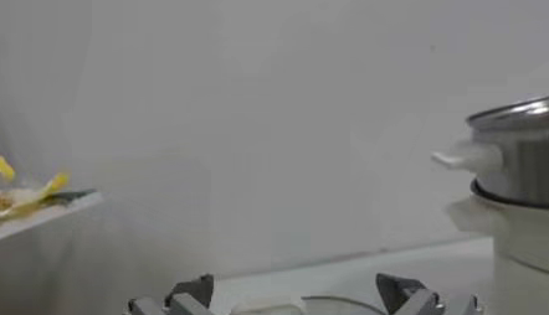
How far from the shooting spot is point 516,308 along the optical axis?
37.2 centimetres

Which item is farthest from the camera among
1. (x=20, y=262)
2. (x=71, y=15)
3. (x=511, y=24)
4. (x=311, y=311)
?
(x=20, y=262)

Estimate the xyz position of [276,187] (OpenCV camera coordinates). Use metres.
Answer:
(0.003, 0.055, 0.727)

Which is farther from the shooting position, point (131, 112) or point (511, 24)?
point (131, 112)

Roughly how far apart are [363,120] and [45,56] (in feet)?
1.930

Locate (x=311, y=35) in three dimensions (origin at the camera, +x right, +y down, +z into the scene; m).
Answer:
(0.060, -0.200, 0.687)

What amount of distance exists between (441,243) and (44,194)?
621 mm

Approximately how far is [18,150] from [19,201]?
0.315 metres

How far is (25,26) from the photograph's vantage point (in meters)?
0.759

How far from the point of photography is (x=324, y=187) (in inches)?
28.12

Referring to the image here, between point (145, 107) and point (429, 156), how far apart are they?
1.648ft

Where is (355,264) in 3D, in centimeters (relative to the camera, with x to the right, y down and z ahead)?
(13.7, 18.1, 67.7)

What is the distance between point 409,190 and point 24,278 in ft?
2.596

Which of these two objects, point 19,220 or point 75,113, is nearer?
point 19,220

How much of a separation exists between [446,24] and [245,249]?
0.510 metres

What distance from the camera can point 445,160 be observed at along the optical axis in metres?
0.381

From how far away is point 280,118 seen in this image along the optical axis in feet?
2.334

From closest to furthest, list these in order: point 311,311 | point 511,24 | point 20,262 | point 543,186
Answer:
point 543,186, point 311,311, point 511,24, point 20,262

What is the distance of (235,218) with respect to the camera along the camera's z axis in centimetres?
74.5

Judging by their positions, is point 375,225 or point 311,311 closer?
point 311,311

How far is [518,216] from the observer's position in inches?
13.48

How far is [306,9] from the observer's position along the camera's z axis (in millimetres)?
684

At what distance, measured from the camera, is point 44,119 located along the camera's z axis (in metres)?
0.777
